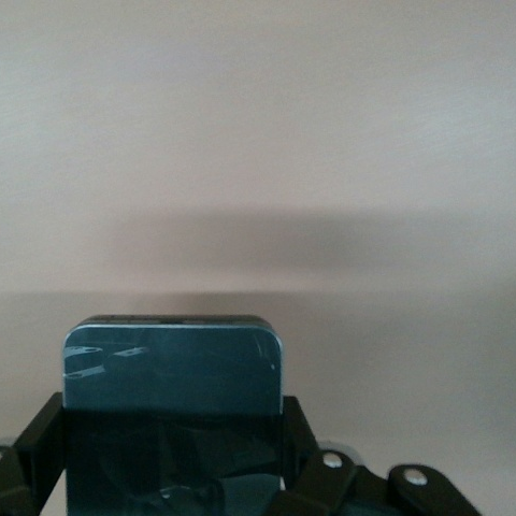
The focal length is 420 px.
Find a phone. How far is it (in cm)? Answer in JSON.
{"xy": [173, 397], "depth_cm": 13.8}
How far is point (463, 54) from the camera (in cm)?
20.8
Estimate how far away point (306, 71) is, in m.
0.21
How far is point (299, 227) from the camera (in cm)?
22.2
